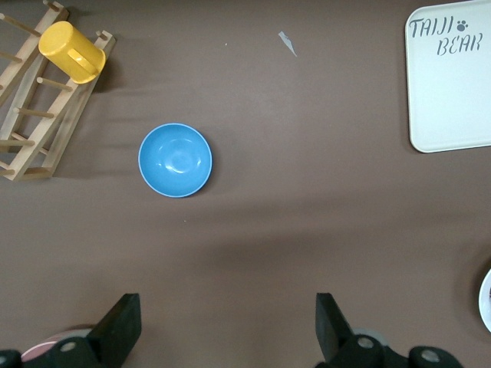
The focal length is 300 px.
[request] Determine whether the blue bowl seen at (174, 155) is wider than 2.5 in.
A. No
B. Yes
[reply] B
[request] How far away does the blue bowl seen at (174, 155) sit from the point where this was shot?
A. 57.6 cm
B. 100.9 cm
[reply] A
